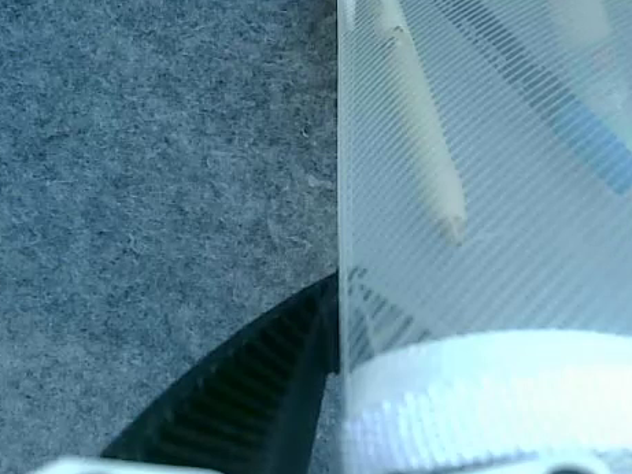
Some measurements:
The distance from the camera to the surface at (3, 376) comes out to 30 cm.
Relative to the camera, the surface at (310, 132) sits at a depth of 27 cm.
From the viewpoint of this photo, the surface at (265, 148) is 27 cm away.
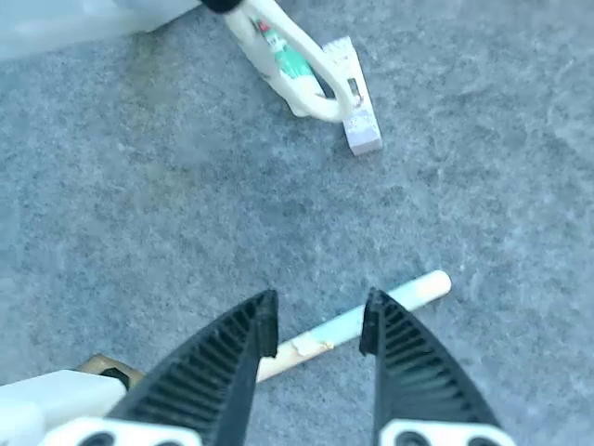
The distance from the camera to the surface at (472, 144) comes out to 20 cm.
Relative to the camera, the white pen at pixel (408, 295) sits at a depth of 19 cm.
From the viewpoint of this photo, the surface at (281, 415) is 21 cm away.
